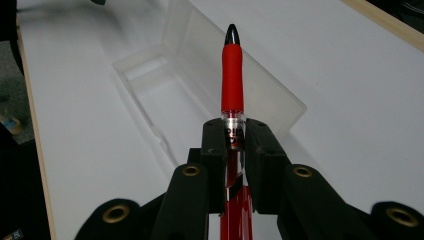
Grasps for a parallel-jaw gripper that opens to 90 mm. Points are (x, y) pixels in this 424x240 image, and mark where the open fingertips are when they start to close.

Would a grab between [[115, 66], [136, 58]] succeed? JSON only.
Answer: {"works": false, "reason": "too_narrow"}

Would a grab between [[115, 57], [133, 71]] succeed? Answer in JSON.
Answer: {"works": true}

